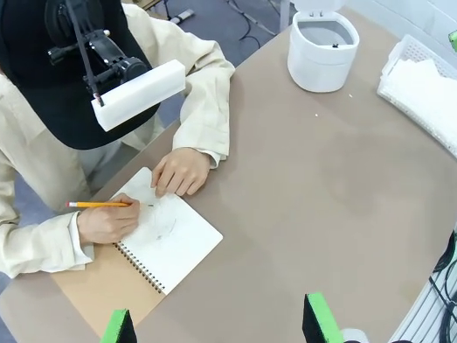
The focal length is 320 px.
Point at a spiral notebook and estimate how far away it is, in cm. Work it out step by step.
Pixel: (132, 273)
Edges: (77, 308), (184, 201)
Span in the image = √((184 - 77)² + (308 - 201)²) = 151 px
Physical span ≈ 27.9 cm
Distance from the camera = focal length · physical span / span in the image = 320 · 27.9 / 151 = 59.1 cm
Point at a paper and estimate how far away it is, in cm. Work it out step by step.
Pixel: (173, 238)
Edges: (133, 253), (184, 201)
Span in the image = √((184 - 133)² + (253 - 201)²) = 73 px
Physical span ≈ 13.2 cm
Distance from the camera = focal length · physical span / span in the image = 320 · 13.2 / 73 = 57.9 cm
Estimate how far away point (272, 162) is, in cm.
57.7
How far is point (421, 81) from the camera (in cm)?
57.4
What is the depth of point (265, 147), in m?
0.589
